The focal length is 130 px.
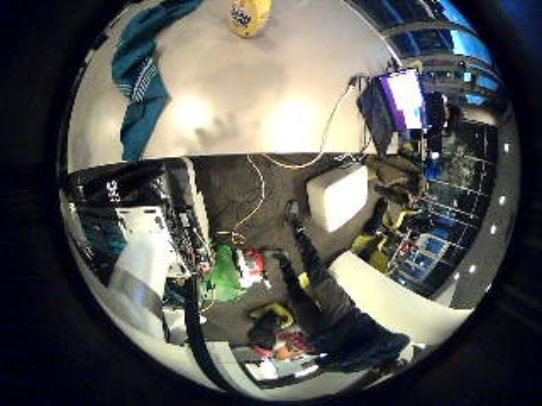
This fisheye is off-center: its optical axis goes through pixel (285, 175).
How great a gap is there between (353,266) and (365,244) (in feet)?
2.247

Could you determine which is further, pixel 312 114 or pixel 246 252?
pixel 246 252

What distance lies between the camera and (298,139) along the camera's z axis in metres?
0.341

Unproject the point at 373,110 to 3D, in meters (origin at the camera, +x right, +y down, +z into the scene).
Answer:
(0.389, -0.269, 0.480)

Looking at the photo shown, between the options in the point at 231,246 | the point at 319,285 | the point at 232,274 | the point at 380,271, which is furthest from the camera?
the point at 380,271

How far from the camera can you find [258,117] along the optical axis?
0.923 ft

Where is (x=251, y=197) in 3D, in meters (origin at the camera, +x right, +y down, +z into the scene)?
(-0.307, 0.230, 1.038)

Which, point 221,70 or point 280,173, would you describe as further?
point 280,173

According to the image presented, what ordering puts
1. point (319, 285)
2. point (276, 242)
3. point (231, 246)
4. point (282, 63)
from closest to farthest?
point (282, 63)
point (319, 285)
point (231, 246)
point (276, 242)

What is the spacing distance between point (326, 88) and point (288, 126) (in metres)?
0.190

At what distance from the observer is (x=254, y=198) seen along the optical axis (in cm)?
105.5

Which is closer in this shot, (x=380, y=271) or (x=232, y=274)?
(x=232, y=274)

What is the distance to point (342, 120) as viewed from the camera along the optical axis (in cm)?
41.3

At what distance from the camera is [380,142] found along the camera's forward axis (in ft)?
1.795

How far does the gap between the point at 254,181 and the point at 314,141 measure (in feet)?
2.541

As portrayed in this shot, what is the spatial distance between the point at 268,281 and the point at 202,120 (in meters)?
1.436

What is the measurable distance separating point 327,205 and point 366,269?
1.578 m

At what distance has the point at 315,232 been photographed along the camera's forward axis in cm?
147.8

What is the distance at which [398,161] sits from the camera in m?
1.161

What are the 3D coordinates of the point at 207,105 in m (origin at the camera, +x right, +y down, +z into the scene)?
(-0.171, -0.136, 0.224)

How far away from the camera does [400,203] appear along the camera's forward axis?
125.1 cm

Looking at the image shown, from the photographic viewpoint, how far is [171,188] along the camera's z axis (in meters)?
0.465

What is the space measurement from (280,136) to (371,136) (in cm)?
44.3
